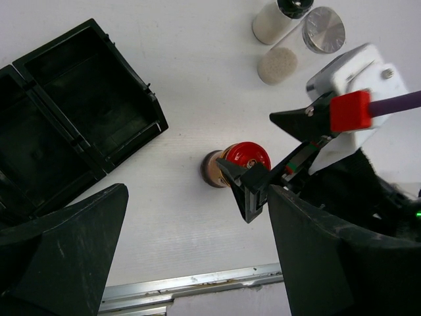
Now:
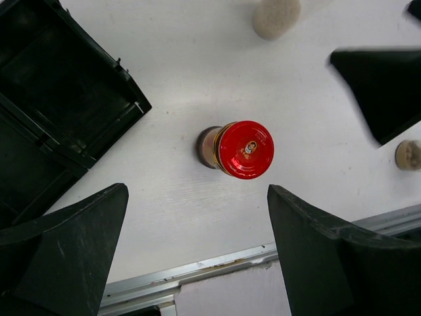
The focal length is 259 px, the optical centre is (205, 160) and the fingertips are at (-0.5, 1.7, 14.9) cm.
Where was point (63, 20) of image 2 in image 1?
[110, 50]
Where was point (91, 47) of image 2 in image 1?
[128, 73]
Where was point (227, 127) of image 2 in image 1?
[232, 146]
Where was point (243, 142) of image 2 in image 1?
[245, 159]
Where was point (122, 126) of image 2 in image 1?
[141, 140]
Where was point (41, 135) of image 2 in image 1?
[76, 137]
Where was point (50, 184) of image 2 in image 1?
[73, 182]
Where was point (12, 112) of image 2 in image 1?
[57, 115]
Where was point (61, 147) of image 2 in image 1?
[91, 149]
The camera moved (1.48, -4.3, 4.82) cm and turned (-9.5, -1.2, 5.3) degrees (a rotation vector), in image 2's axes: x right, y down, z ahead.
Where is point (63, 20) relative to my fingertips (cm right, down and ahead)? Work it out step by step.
Same point in image 1: (110, 50)
Lens distortion: small
Without the rotation = (110, 50) rotated by (9.5, 1.2, -5.3) degrees = (96, 6)
Disparity in x = 96 - 63 = 33 px
Pixels from centre = 96 - 205 = -109 px
Depth = (focal length × move right - pixels from centre × move ahead) / disparity = (259 × 1.48 - (-109) × 4.82) / 33 = (383.32 - (-525.38)) / 33 = 908.7 / 33 = 27.5 cm
Right of the camera ≈ -15.3 cm
Down from the camera ≈ -15.0 cm
From the fingertips = (right, down, depth) - fingertips = (-15.3, -15.0, 27.5) - (-0.5, 1.7, 14.9) = (-14.8, -16.7, 12.6) cm
Would closing now pinch that exact spot? no
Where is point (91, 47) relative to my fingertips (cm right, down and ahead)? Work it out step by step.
Same point in image 1: (128, 73)
Lens distortion: small
Without the rotation = (128, 73) rotated by (9.5, 1.2, -5.3) degrees = (118, 31)
Disparity in x = 118 - 91 = 27 px
Pixels from centre = 118 - 205 = -87 px
Depth = (focal length × move right - pixels from centre × move ahead) / disparity = (259 × 1.48 - (-87) × 4.82) / 27 = (383.32 - (-419.34)) / 27 = 802.66 / 27 = 29.7 cm
Right of the camera ≈ -13.3 cm
Down from the camera ≈ -13.1 cm
From the fingertips = (right, down, depth) - fingertips = (-13.3, -13.1, 29.7) - (-0.5, 1.7, 14.9) = (-12.8, -14.8, 14.8) cm
Would closing now pinch that exact spot? no
